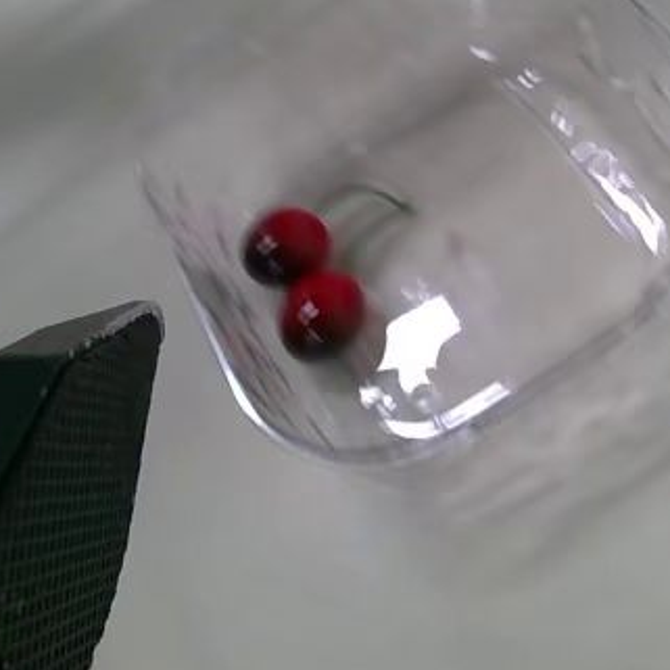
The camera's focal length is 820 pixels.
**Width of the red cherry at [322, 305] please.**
Probably around 1.0 inches.

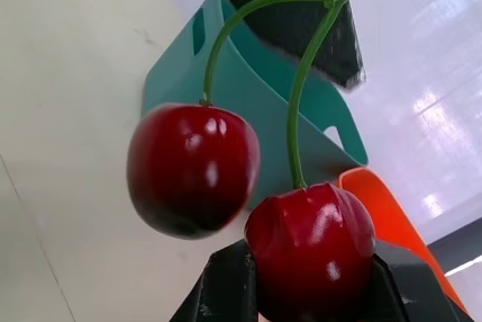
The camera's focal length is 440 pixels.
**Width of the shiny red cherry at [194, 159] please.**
Probably around 1.1 inches.

